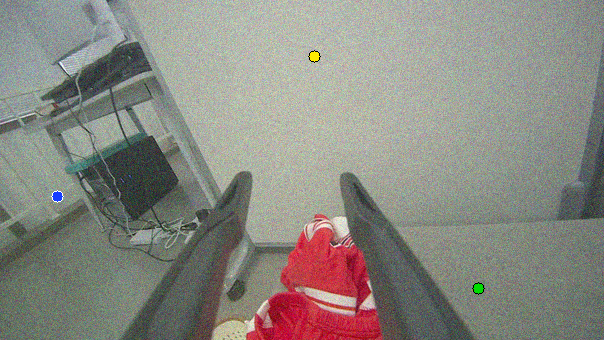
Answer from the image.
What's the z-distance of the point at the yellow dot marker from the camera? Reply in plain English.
52.7 cm from the camera.
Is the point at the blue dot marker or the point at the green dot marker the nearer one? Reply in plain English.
The nearer one is the point at the green dot marker.
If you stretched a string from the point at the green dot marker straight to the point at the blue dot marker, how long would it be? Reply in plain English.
Straight line: 252.1 cm.
